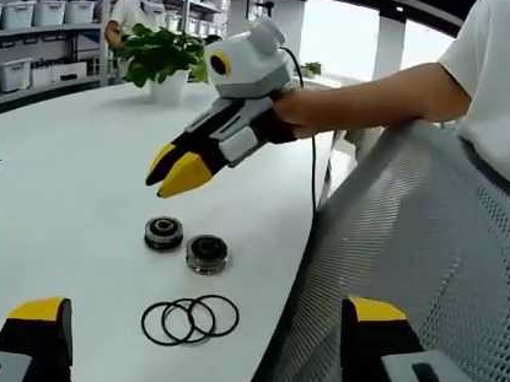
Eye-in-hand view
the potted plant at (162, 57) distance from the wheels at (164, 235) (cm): 74
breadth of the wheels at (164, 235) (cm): 4
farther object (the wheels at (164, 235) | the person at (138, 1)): person
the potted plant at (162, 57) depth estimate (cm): 81
